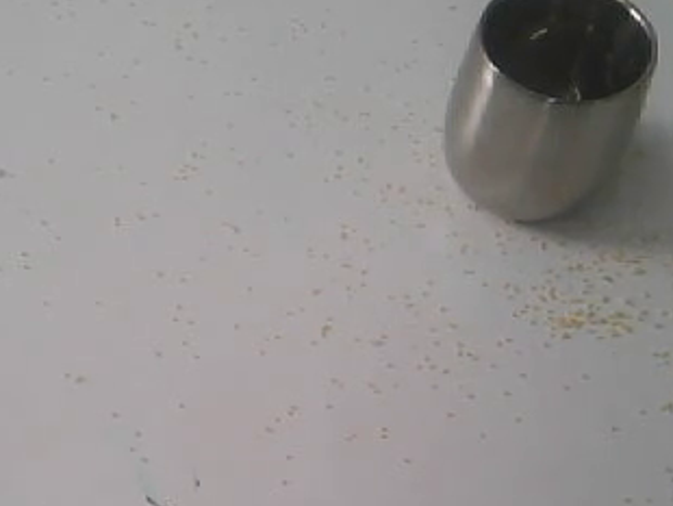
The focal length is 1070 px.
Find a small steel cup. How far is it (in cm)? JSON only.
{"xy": [559, 64], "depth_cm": 44.5}
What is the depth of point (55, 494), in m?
0.40
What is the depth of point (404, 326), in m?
0.44
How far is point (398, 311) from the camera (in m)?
0.44
